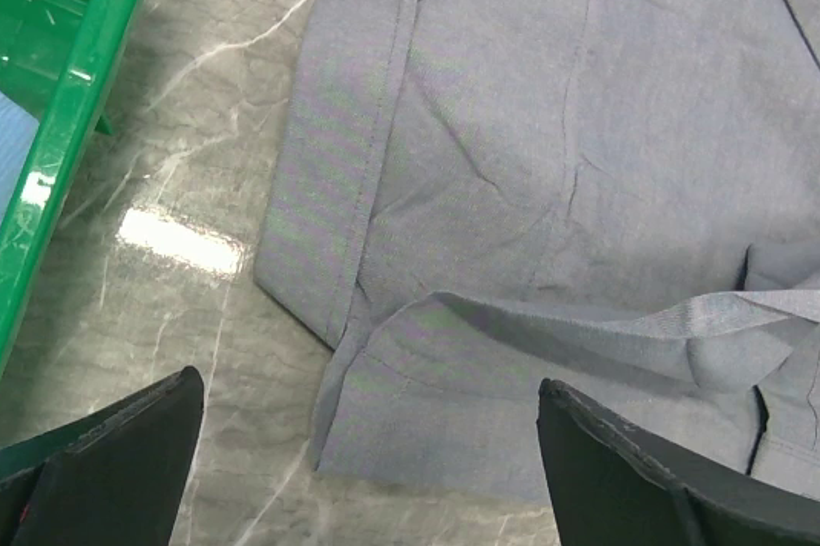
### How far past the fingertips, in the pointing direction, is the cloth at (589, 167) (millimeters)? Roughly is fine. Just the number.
161

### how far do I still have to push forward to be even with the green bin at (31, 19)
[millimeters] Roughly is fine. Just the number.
146

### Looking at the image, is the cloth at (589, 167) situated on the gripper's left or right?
right

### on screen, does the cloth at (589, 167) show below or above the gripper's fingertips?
above

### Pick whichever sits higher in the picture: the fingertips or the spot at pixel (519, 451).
the fingertips

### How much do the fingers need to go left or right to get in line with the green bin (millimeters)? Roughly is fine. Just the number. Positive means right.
-132

